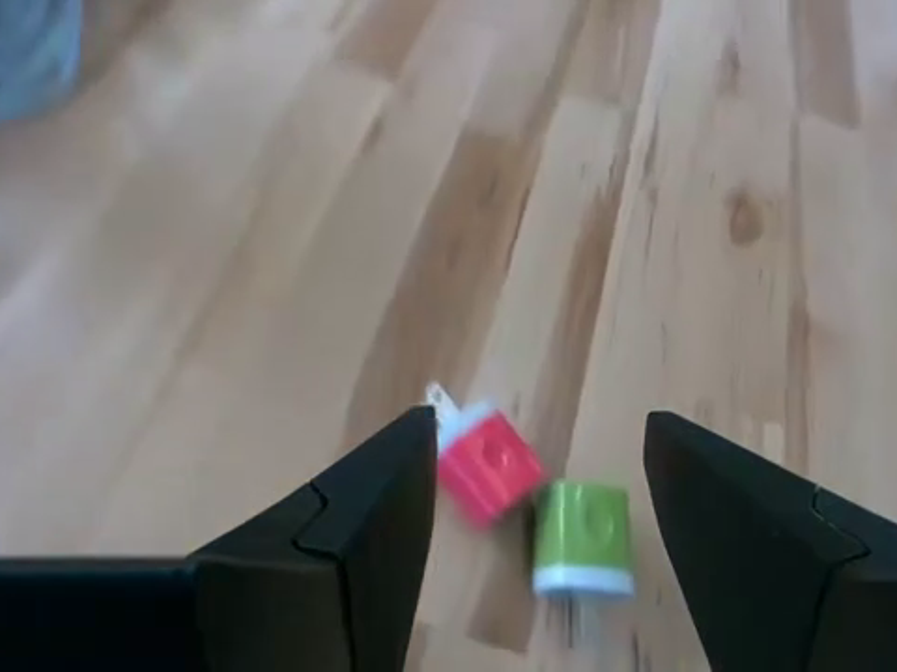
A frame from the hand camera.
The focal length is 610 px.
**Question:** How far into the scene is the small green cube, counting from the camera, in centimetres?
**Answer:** approximately 19.9 centimetres

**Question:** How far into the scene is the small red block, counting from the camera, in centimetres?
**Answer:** approximately 20.7 centimetres

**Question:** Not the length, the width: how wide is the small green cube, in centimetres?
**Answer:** approximately 3.2 centimetres

